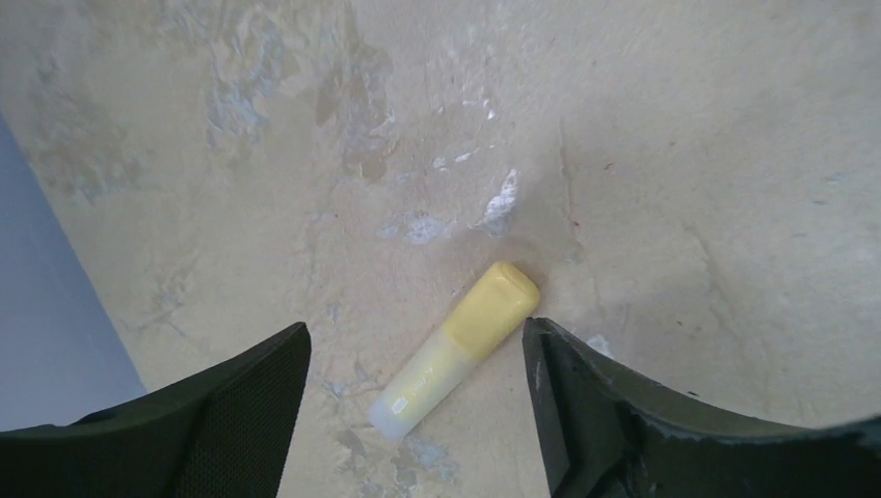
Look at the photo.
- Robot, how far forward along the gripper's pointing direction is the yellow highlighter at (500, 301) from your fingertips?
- About 22 millimeters.
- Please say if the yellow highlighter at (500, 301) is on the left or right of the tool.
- Right.
